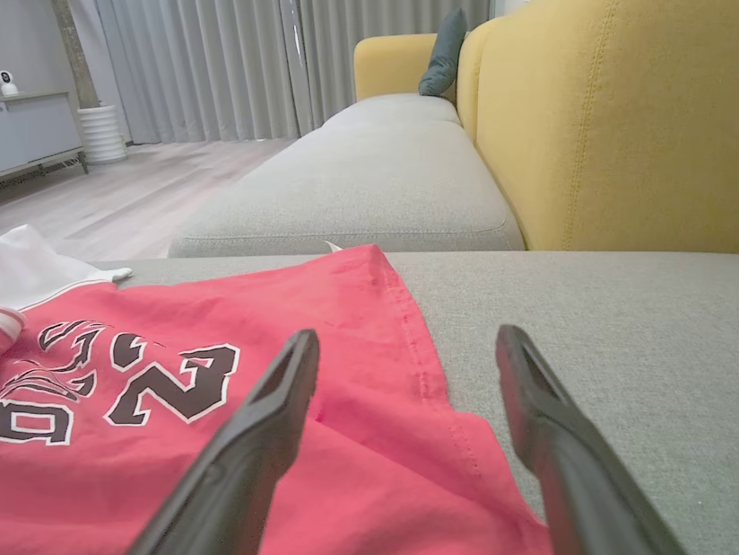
Farther one, the yellow backrest at 633,110 or point 339,66?
Point 339,66.
Determine whether the red hem at 464,450 is positioned farther from the camera than point 382,31. Return a boolean.
False
Could you estimate how far point 483,533 is from the camera? (in mm)
163 mm.
Quick sanity check: point 693,472 more than 83 mm out from the camera? Return a boolean.
True
For this image, is point 599,312 less than 430 mm away from the camera? Return a boolean.
True
Which is at a greater distance from the camera, point 473,71 or point 260,52?
Point 260,52.
